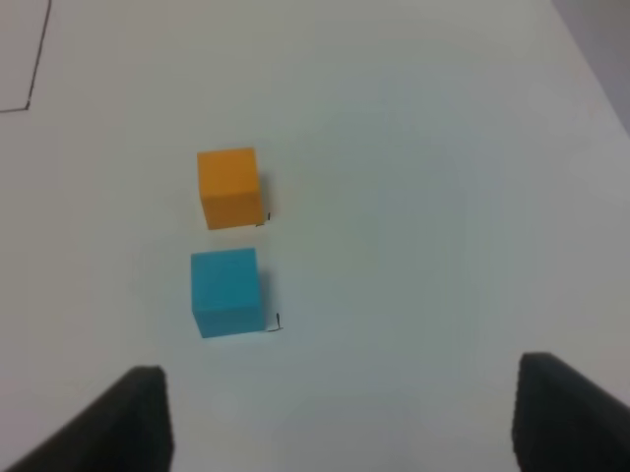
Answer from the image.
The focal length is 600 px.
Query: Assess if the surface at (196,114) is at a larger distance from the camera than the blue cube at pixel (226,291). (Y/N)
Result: Y
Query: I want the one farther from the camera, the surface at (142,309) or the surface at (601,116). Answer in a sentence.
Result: As for the surface at (142,309) and the surface at (601,116), the farther away is the surface at (601,116).
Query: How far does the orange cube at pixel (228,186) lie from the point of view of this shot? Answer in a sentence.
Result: From where the picture was taken, the orange cube at pixel (228,186) is about 40.4 cm away.
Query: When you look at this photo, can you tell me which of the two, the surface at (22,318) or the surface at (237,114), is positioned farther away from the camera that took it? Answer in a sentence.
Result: For the surface at (22,318) versus the surface at (237,114), the deeper object is the surface at (237,114).
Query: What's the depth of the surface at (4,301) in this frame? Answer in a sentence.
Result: The camera sees the surface at (4,301) at a depth of 39.9 cm.
